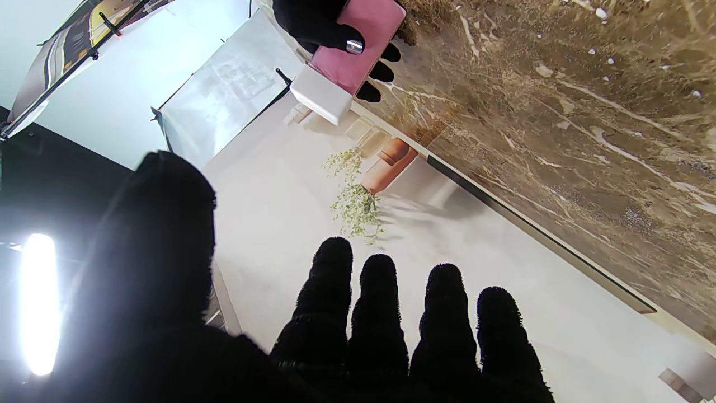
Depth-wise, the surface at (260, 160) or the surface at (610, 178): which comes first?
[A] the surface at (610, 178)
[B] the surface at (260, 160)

A

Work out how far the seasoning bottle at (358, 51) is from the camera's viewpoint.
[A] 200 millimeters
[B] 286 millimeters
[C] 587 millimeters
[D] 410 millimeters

B

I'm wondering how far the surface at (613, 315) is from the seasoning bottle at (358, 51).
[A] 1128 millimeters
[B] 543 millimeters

B

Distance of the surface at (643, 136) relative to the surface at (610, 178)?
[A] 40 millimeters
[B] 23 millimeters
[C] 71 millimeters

C

